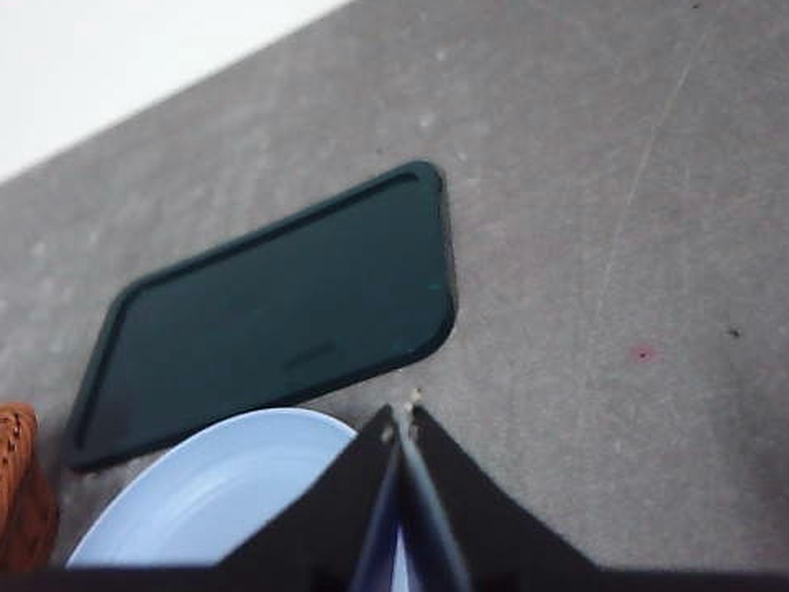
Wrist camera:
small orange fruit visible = no
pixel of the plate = (217,499)
